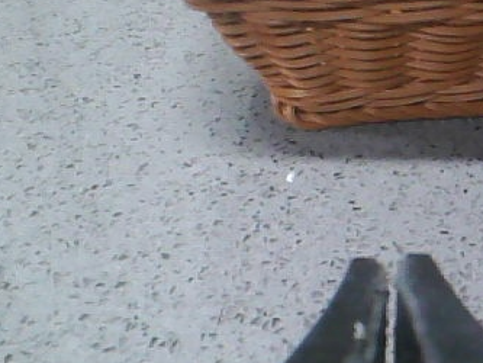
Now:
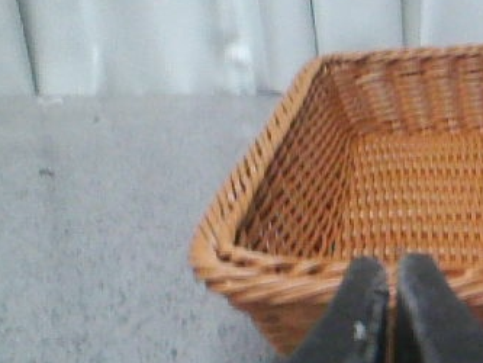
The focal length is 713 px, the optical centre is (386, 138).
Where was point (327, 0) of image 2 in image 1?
out of view
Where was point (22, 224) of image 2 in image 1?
out of view
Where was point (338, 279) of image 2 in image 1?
out of view
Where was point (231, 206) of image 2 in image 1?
out of view
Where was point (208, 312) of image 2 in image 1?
[173, 41]
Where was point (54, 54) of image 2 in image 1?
out of view
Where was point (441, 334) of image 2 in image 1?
on the gripper
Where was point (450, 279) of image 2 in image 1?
out of view
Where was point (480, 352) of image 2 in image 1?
on the gripper
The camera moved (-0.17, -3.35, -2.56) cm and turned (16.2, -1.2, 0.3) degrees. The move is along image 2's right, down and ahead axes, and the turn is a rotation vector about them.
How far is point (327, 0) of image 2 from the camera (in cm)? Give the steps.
In image 1: out of view, so can't triangulate
Estimated depth ≈ 64.8 cm
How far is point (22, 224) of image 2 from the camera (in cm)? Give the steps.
In image 1: out of view, so can't triangulate
Estimated depth ≈ 42.3 cm
